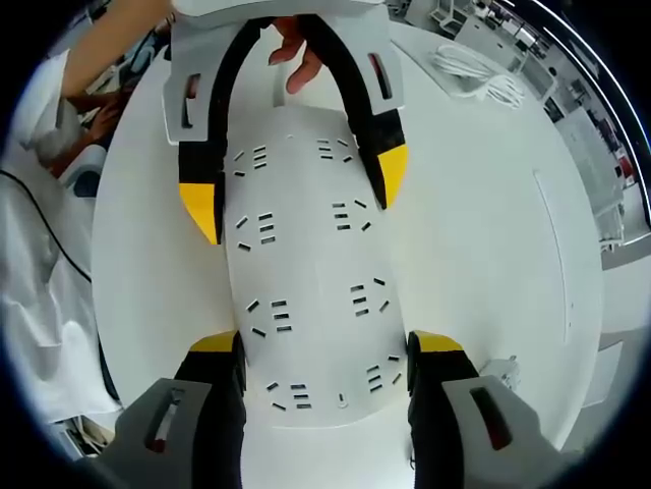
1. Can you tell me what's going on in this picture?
Black and grey gripper jaws with yellow tips are positioned around a curved white slotted piece on a white table, with a bundled white cable and people nearby.
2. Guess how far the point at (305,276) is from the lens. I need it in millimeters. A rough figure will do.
The distance from the camera to the point at (305,276) is 103 millimetres.
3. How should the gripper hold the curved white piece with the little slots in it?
Gently, by its two sides
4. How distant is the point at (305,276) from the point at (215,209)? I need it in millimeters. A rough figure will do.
The distance separating the point at (215,209) and the point at (305,276) is roughly 61 millimetres.
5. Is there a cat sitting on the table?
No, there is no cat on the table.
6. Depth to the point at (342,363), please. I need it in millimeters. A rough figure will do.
The distance between the camera and the point at (342,363) comes out to 95 millimetres.
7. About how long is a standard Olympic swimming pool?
An Olympic swimming pool is 50 metres long.
